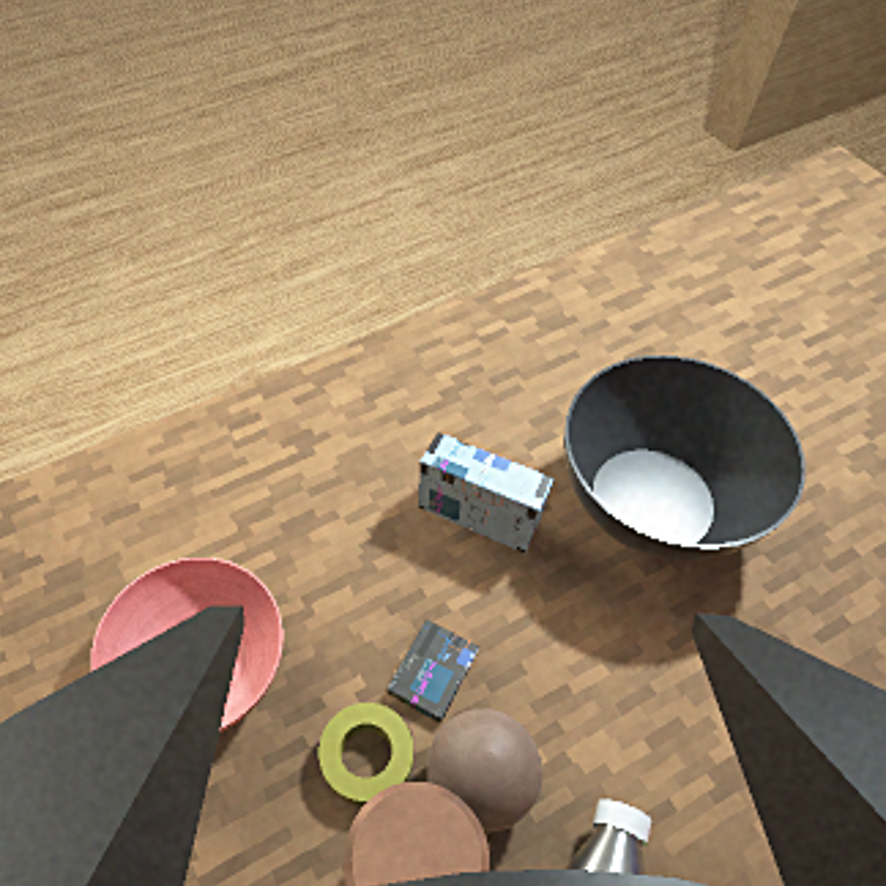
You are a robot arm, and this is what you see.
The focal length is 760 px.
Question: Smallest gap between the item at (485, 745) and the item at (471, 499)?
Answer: 0.129 m.

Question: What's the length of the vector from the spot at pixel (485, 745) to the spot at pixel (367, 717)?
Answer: 0.086 m.

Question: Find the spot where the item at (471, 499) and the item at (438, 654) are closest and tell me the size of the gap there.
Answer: 0.082 m.

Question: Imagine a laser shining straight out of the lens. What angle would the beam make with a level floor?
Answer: 55 deg.

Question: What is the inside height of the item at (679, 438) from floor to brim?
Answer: 0.073 m.

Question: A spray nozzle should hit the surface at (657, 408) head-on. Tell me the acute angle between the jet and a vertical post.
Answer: 62 deg.

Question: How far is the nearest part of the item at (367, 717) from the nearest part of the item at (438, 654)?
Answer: 0.012 m.

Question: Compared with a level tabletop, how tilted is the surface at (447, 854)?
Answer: 0 deg.

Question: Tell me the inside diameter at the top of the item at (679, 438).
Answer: 0.153 m.

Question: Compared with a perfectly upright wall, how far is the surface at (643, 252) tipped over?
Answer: 90 deg.

